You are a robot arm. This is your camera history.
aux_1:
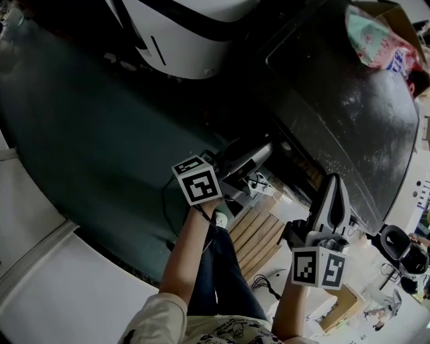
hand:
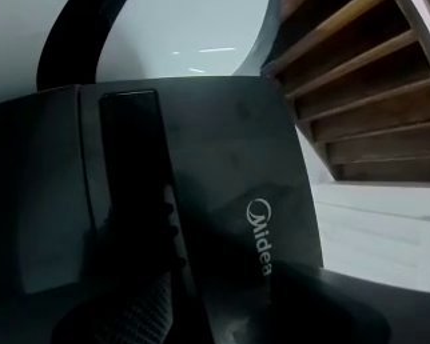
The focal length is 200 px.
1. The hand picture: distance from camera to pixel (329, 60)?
Approx. 119.1 cm
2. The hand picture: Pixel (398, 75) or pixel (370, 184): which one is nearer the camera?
Pixel (398, 75)
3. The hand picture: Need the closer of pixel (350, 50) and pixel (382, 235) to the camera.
Pixel (350, 50)
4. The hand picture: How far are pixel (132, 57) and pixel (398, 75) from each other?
Approx. 145.0 cm
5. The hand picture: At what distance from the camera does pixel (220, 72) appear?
Approx. 42.9 cm
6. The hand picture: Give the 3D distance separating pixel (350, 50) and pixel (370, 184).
Approx. 122.6 cm
